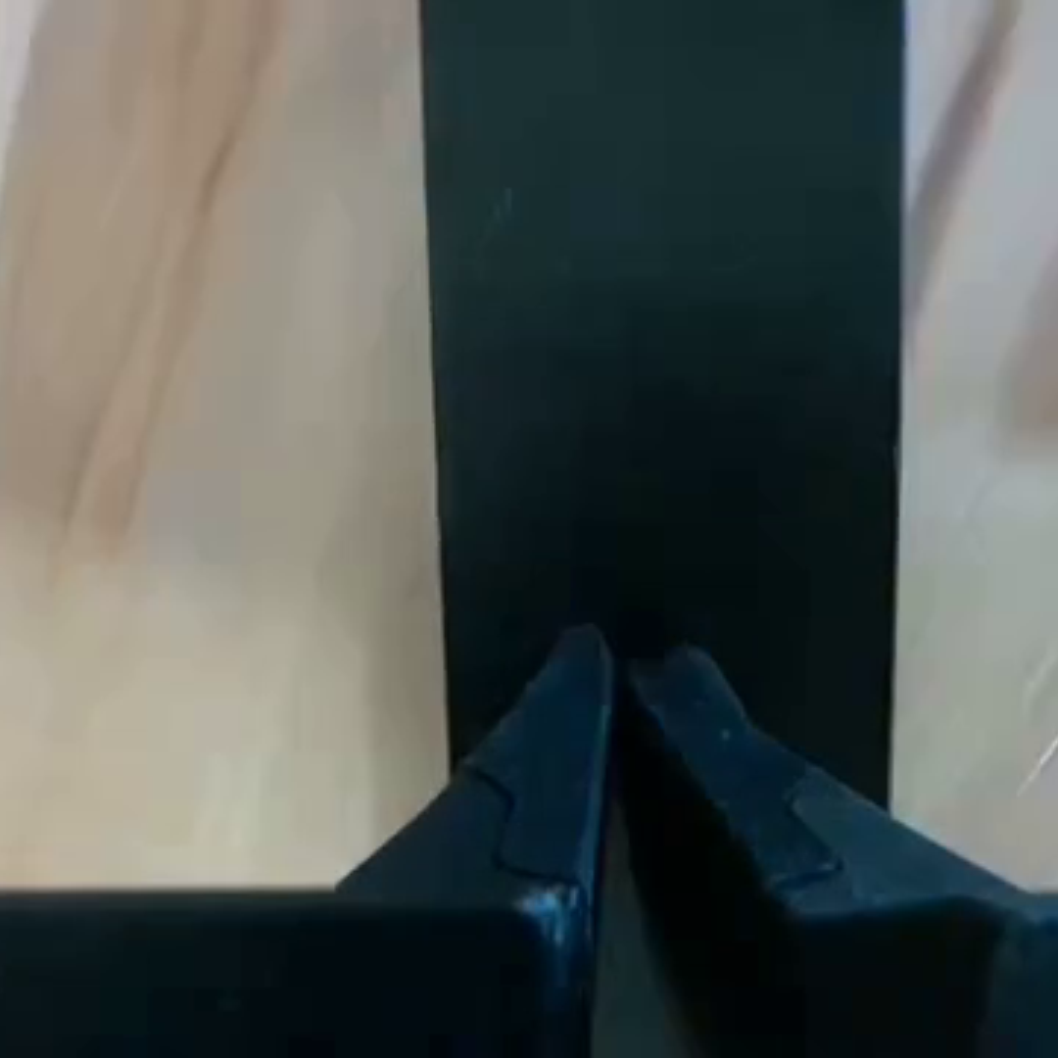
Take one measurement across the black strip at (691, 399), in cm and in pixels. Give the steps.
True span ~ 5.3 cm
Edges: (436, 399), (897, 399)
Span in pixels = 897 - 436 = 461 px
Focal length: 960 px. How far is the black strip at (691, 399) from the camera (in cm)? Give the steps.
Distance from the camera = focal length * true span / span in pixels = 960 * 5.3 / 461 = 11.0 cm
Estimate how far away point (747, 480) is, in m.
0.109
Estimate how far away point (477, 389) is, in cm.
11.0
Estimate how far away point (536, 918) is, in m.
0.036
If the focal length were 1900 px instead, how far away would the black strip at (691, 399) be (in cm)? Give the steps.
Distance from the camera = focal length * true span / span in pixels = 1900 * 5.3 / 461 = 21.8 cm
